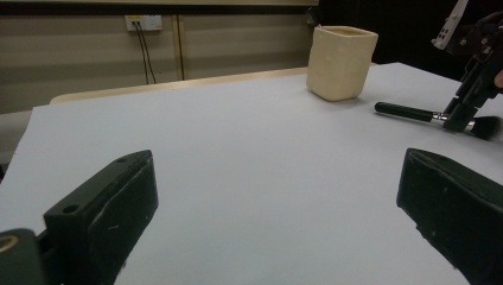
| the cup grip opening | 9.9 centimeters |
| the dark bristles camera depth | 33.9 centimeters |
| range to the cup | 39.8 centimeters |
